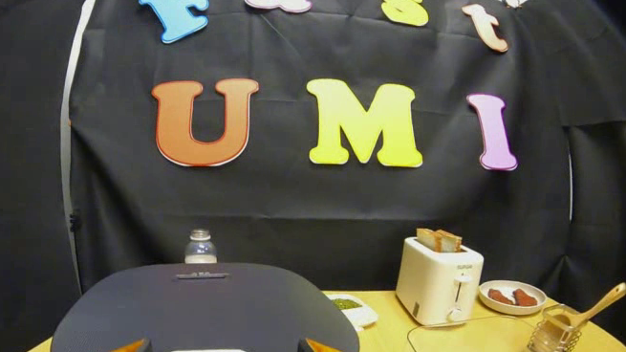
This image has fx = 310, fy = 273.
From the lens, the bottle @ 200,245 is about 50.5 centimeters away.
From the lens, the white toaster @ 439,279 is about 48.3 centimeters away.
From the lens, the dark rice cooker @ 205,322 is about 16.2 centimeters away.
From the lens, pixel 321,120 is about 83.7 centimeters away.
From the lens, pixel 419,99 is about 87.9 centimeters away.
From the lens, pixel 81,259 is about 69.4 centimeters away.
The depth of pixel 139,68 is 77.8 centimeters.
